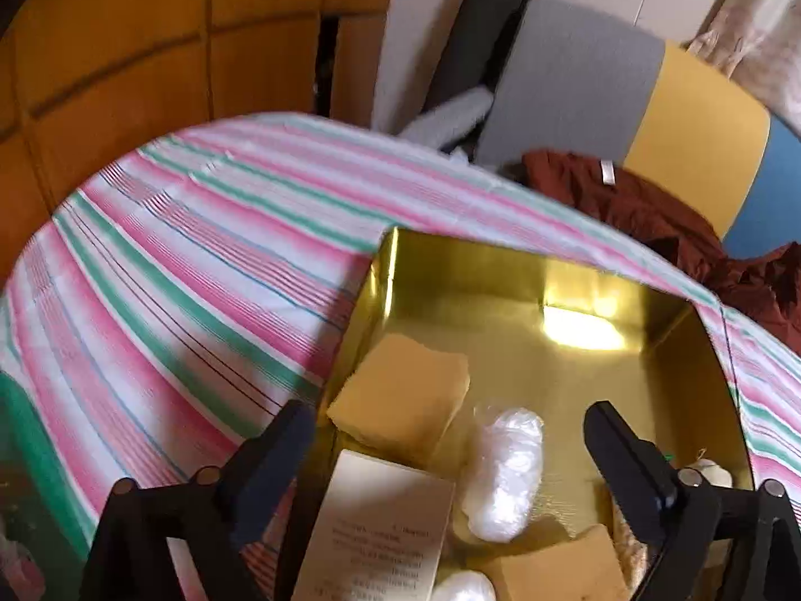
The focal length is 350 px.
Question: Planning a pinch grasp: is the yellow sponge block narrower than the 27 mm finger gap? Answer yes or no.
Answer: No

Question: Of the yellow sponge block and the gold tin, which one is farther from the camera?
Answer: the gold tin

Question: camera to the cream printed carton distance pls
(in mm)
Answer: 105 mm or so.

